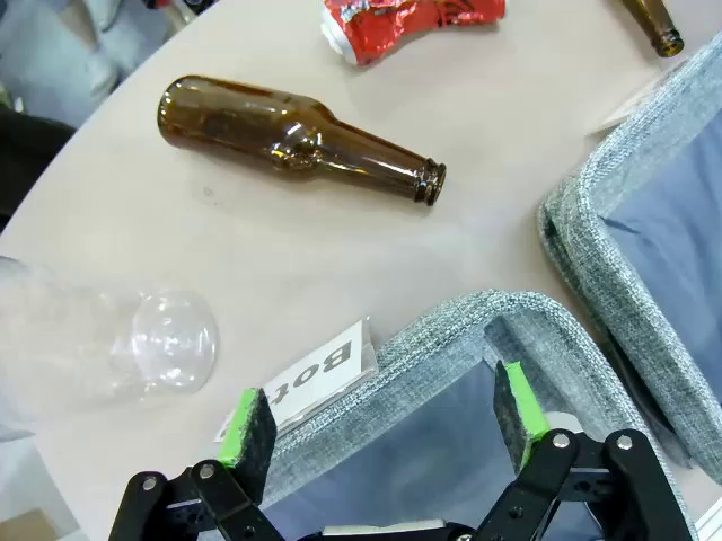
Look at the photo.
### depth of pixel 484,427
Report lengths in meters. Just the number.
0.229

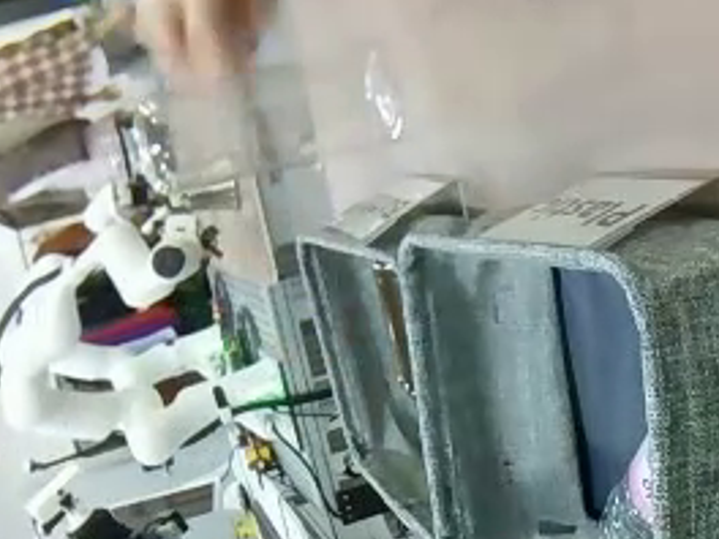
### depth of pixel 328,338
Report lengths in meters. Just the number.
0.907

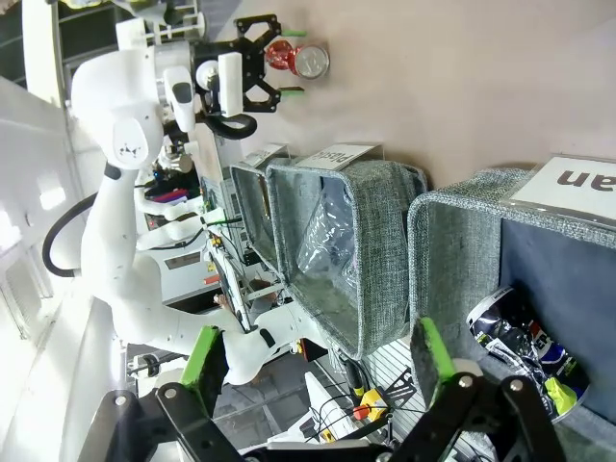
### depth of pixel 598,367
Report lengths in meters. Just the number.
0.203

